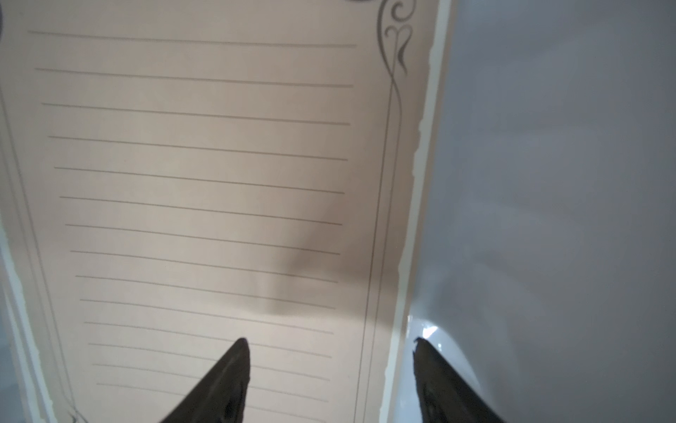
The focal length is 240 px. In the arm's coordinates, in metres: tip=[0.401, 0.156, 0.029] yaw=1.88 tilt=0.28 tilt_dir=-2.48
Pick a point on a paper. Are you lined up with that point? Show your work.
Paper: pixel (210, 146)
Spot straight below the gripper: (334, 326)
Error right in the picture ≈ -0.051 m
Error up in the picture ≈ 0.073 m
Picture right, in the arm's axes = (cos(yaw), sin(yaw)) = (cos(1.88), sin(1.88)) = (-0.304, 0.953)
Picture up, in the arm's axes = (-sin(yaw), cos(yaw)) = (-0.953, -0.304)
Move = error right × picture right + error up × picture up = -0.051 × (-0.304, 0.953) + 0.073 × (-0.953, -0.304) = (-0.054, -0.071) m
New position = tip + move = (0.401, 0.156) + (-0.054, -0.071) = (0.347, 0.085) m
Length of the move = √((-0.054)² + (-0.071)²) = 0.089 m
Lined up (within 0.02 m)? 0.089 ≥ 0.02, so no
